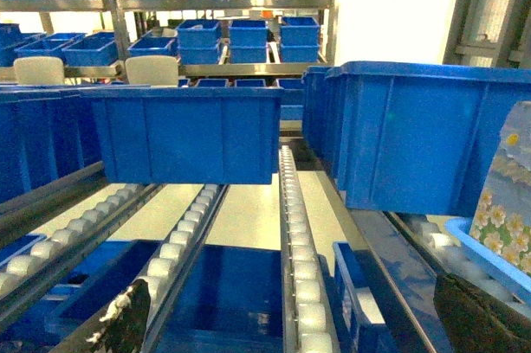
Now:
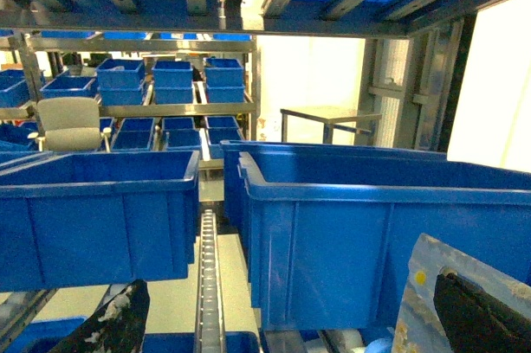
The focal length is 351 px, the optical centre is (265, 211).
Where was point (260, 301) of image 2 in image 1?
[346, 181]
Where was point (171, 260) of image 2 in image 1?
[258, 165]
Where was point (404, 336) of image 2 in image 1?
[487, 203]
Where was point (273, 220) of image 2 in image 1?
[367, 95]
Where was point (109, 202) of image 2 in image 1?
[210, 106]
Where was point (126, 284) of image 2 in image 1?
[217, 184]
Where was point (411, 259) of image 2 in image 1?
[504, 126]
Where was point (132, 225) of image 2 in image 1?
[228, 129]
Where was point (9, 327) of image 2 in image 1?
[128, 205]
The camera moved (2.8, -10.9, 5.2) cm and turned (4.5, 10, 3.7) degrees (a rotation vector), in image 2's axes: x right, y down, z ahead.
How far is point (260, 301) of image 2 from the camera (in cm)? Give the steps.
Same point in image 1: (346, 181)
Lens distortion: small
Corrected for the turn = (346, 181) rotated by (-4.5, -10, -3.7) degrees = (282, 206)
Parallax in y = 206 - 301 = -95 px
Pixels from centre = 206 - 211 = -5 px
Depth = (focal length * move down - pixels from centre * move ahead) / parallax = (351 * (-10.9) - (-5) * 5.2) / (-95) = (-3825.9 - (-26)) / (-95) = -3799.9 / (-95) = 40.0 cm
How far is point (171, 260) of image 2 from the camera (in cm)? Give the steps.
Same point in image 1: (258, 165)
Lens distortion: small
Corrected for the turn = (258, 165) rotated by (-4.5, -10, -3.7) degrees = (194, 195)
Parallax in y = 195 - 260 = -65 px
Pixels from centre = 195 - 211 = -16 px
Depth = (focal length * move down - pixels from centre * move ahead) / parallax = (351 * (-10.9) - (-16) * 5.2) / (-65) = (-3825.9 - (-83.2)) / (-65) = -3742.7 / (-65) = 57.6 cm
